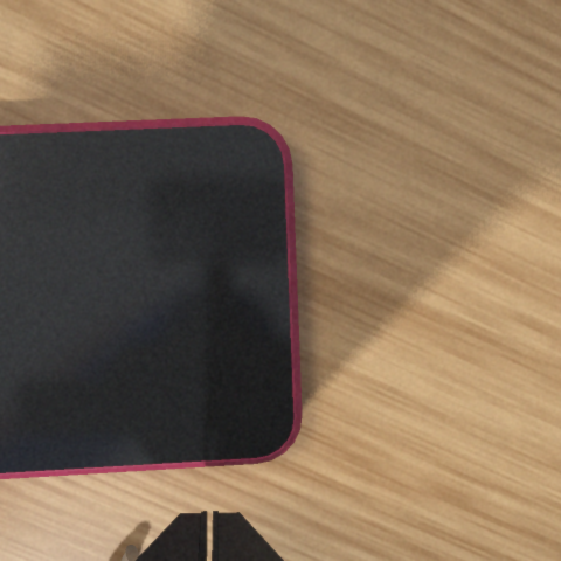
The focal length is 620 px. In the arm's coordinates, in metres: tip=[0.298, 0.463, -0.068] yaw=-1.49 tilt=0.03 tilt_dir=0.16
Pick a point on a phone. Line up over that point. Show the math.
Phone: pixel (20, 302)
Where the gripper would land: (211, 489)
Offset right in the image ~ -0.039 m
Offset up in the image ~ 0.043 m
Image right, in the arm's axes = (cos(yaw), sin(yaw)) = (cos(-1.49), sin(-1.49)) = (0.081, -0.997)
Image up, in the arm's axes = (-sin(yaw), cos(yaw)) = (0.997, 0.081)
Move = offset right * image right + offset up * image up = -0.039 * (0.081, -0.997) + 0.043 * (0.997, 0.081) = (0.040, 0.042) m
Target = tip + move = (0.298, 0.463) + (0.040, 0.042) = (0.338, 0.505) m
Distance to move = sqrt(0.040**2 + 0.042**2) = 0.058 m
Lined up before the move (within 0.02 m)? 0.058 >= 0.02, so no
